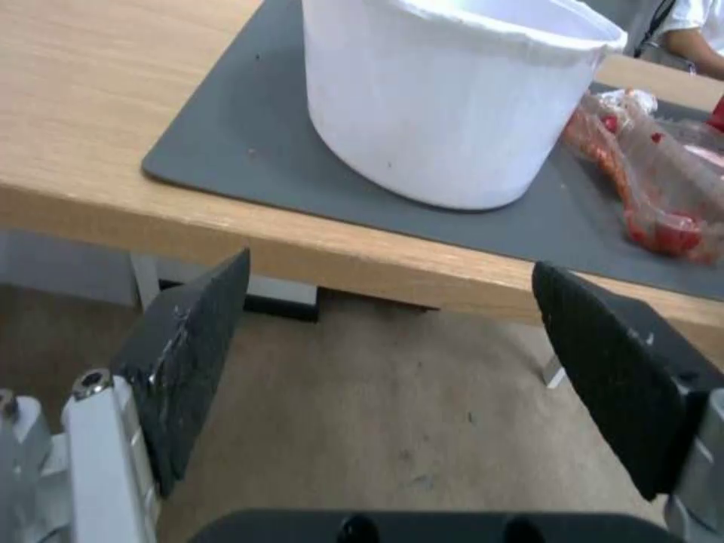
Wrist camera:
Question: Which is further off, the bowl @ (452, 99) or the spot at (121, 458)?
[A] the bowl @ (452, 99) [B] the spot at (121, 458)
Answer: A

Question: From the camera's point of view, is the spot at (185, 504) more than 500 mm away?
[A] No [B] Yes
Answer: B

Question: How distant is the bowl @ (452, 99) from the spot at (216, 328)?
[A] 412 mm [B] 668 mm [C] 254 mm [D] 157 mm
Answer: D

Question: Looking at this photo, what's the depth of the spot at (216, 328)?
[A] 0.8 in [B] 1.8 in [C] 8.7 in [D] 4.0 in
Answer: D

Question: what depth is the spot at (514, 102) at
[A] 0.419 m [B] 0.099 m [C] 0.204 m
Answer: C

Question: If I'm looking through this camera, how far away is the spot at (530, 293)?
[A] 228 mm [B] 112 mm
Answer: A

